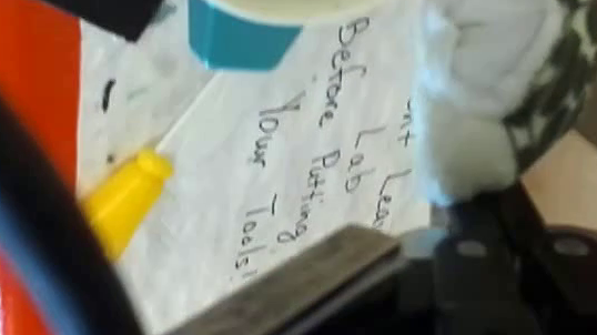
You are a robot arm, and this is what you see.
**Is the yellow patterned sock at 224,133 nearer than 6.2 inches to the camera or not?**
I can't find the yellow patterned sock in this picture.

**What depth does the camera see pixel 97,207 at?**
11.8 inches

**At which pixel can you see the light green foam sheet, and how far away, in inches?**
I can't see the light green foam sheet here.

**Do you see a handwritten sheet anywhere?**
yes

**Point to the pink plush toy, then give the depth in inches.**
I don't see a pink plush toy.

